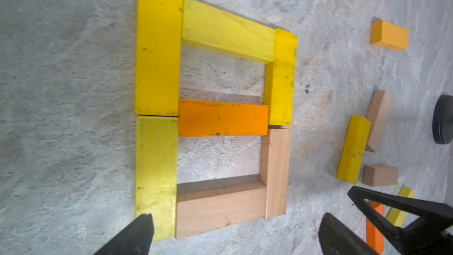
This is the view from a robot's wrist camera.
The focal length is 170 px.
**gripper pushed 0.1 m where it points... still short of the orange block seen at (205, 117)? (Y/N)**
N

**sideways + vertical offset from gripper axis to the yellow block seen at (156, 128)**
left by 5.7 cm, then up by 2.5 cm

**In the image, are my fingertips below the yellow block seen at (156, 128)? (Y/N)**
Y

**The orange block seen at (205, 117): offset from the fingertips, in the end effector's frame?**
left by 2.5 cm, then up by 2.5 cm, then forward by 6.6 cm

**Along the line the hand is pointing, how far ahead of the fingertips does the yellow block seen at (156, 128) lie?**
4.8 cm

